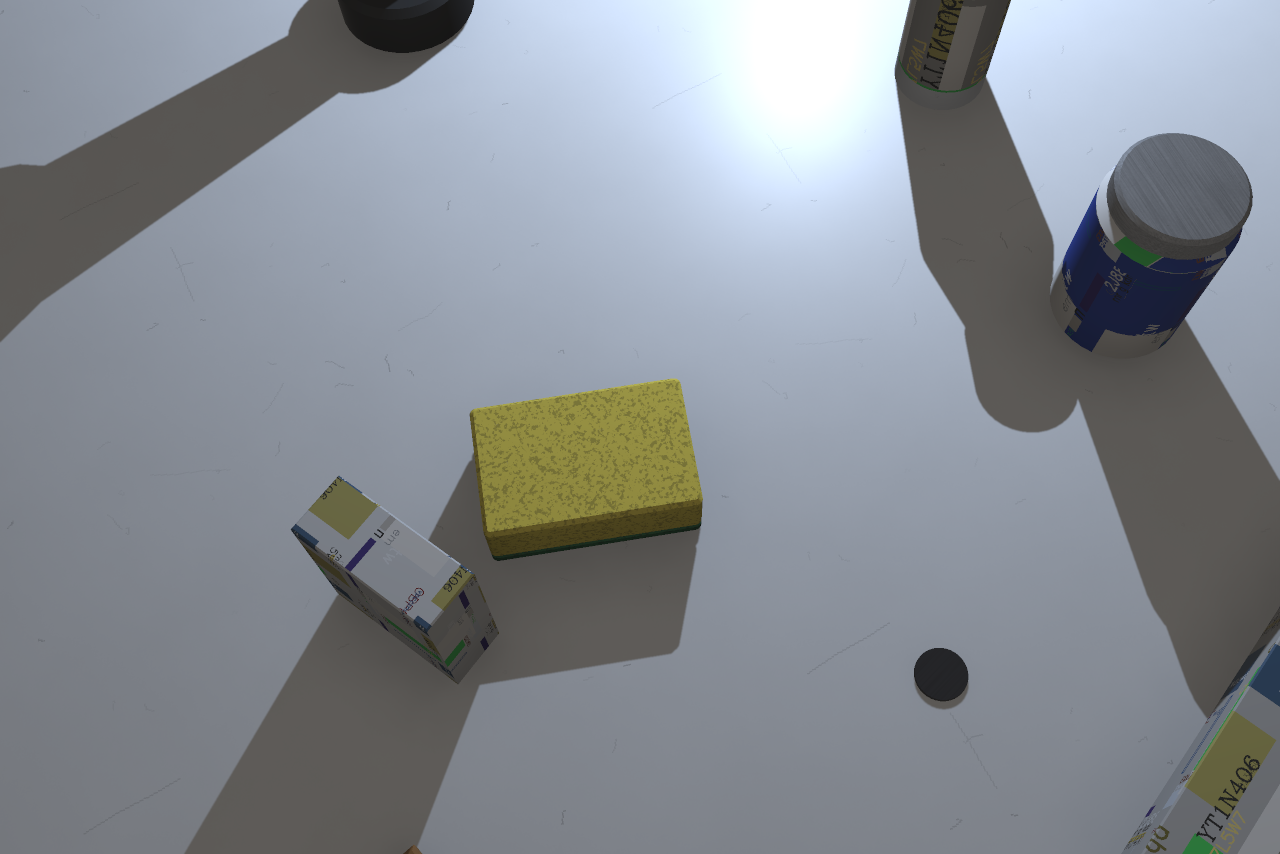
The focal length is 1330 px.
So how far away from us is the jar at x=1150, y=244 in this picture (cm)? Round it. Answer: 58
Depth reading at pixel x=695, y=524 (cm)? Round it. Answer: 63
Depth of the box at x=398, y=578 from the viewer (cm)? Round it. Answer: 54
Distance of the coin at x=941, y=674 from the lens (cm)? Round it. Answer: 60
